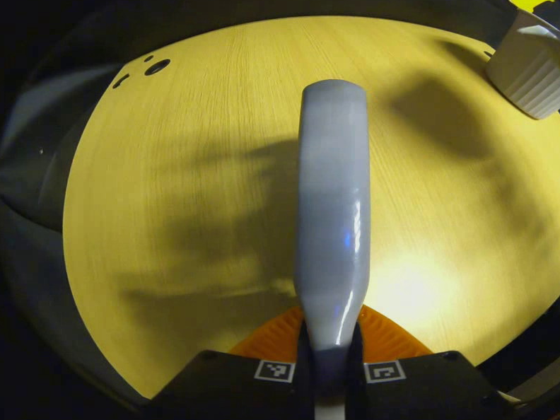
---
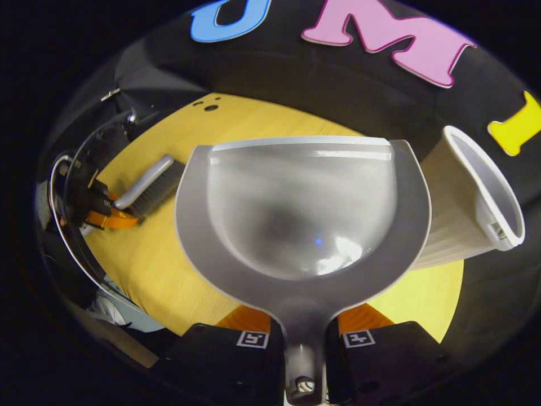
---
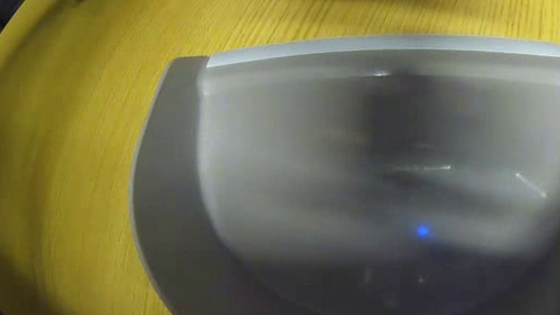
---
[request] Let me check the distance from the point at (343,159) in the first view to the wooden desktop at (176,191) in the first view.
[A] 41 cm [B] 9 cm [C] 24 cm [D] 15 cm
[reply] D
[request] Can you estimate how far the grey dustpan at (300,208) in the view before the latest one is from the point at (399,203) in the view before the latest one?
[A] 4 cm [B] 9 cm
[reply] B
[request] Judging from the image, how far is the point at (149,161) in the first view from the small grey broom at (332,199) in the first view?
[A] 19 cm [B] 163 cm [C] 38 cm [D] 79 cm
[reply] A
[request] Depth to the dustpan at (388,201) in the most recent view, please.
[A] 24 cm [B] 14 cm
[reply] B
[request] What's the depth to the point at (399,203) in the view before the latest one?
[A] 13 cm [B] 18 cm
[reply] A
